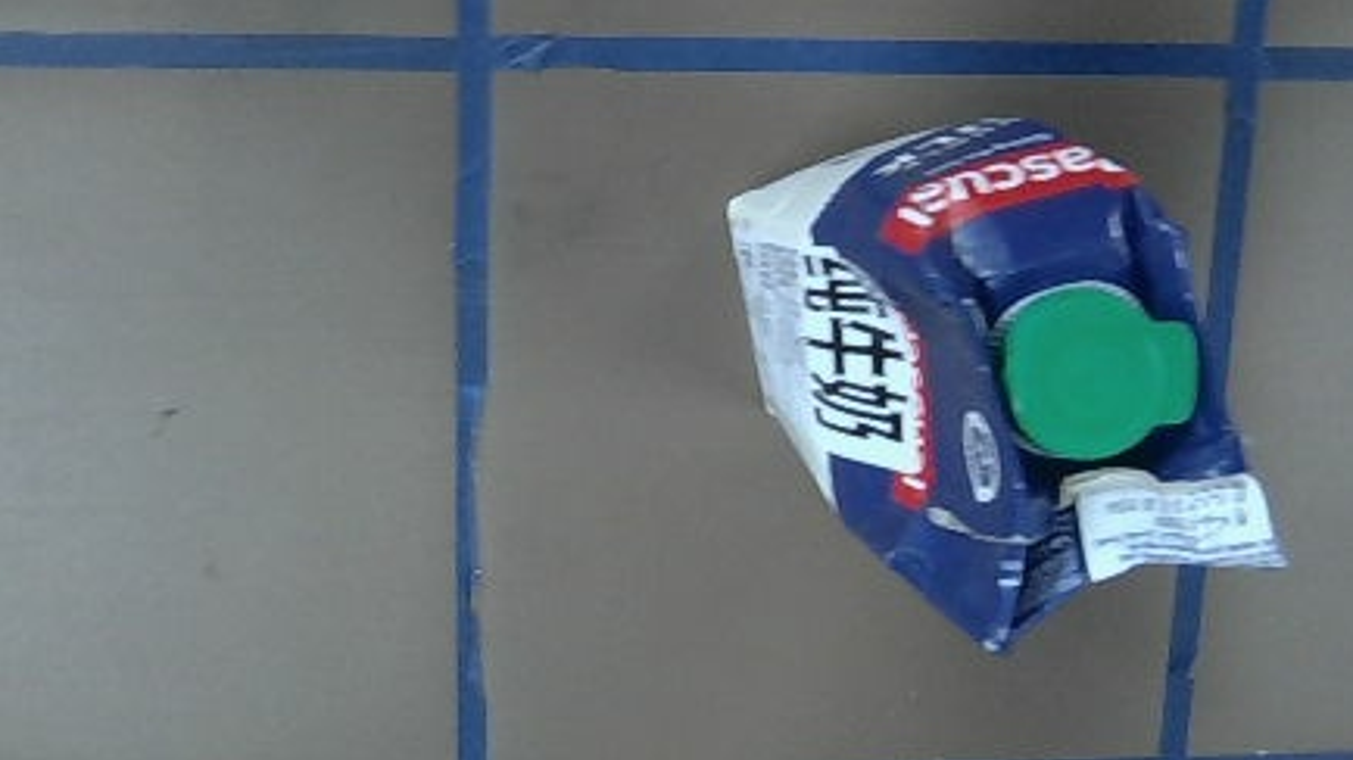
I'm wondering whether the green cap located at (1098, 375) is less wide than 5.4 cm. yes
